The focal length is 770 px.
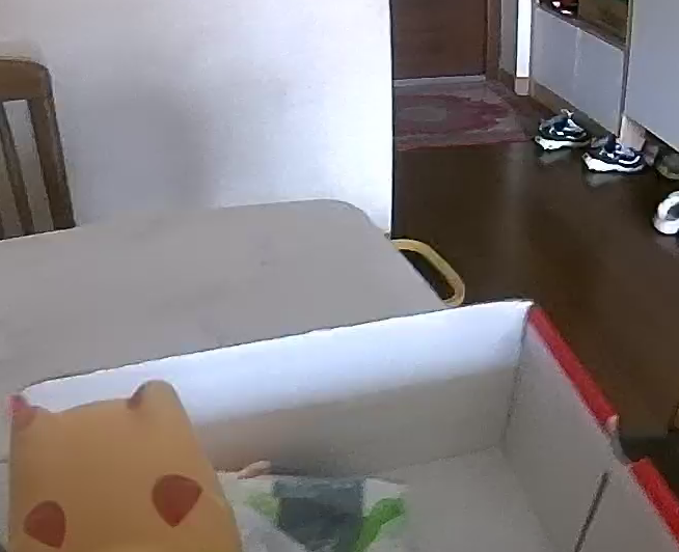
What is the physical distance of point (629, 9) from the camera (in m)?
2.391

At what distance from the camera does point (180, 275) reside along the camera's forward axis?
2.095 ft

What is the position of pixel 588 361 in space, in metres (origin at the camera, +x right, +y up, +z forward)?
(0.603, -0.181, 1.786)

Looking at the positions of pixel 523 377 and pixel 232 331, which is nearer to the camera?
pixel 523 377

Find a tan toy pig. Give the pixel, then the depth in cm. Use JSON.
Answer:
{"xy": [128, 547], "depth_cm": 11.5}

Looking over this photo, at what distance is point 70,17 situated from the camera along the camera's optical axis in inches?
47.12

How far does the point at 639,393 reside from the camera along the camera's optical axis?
1.697m

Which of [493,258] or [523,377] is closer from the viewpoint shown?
[523,377]

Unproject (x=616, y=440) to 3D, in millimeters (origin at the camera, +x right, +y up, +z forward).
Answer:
(136, -72, 351)

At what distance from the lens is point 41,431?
5.22 inches

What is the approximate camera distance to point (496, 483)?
0.455 m

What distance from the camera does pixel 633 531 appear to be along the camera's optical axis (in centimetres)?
33.3

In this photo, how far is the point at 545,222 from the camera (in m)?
2.318

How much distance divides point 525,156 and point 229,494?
2.492 meters

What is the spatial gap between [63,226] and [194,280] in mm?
766

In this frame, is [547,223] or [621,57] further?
[621,57]

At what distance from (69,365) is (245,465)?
19.2 cm

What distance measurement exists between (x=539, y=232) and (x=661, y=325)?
1.624 feet
